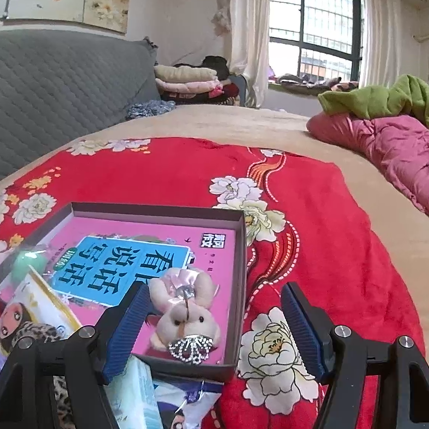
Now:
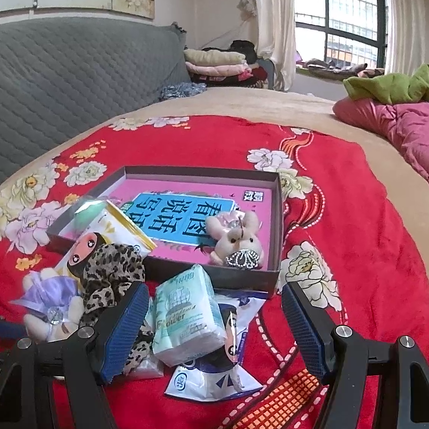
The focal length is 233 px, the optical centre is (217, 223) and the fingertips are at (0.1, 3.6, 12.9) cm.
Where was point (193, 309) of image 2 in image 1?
[124, 420]
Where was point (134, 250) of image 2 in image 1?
[57, 334]
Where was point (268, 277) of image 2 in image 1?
[223, 370]
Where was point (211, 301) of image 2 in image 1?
[147, 410]
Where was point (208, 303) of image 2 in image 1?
[142, 413]
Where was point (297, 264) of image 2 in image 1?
[263, 341]
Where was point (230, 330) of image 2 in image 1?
out of view
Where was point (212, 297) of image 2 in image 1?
[149, 402]
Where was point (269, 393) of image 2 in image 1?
out of view
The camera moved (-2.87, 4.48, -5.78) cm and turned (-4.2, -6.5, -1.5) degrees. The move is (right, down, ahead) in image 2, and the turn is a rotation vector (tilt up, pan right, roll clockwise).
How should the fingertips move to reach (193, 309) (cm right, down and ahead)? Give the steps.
In image 1: (124, 420)
Lens distortion: too large to triangulate
Depth by eye ≈ 16.4 cm
Right of the camera ≈ -1.8 cm
Down from the camera ≈ 6.4 cm
Offset = (right, down, depth) − fingertips = (-1.8, 6.4, 16.4) − (0.1, 3.6, 12.9) = (-1.9, 2.8, 3.5) cm
Between the fingers? no
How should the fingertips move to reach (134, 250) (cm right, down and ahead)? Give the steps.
In image 1: (57, 334)
Lens distortion: too large to triangulate
Depth by eye ≈ 20.3 cm
Right of the camera ≈ -7.6 cm
Down from the camera ≈ 2.4 cm
Offset = (right, down, depth) − fingertips = (-7.6, 2.4, 20.3) − (0.1, 3.6, 12.9) = (-7.7, -1.2, 7.4) cm
Between the fingers? no
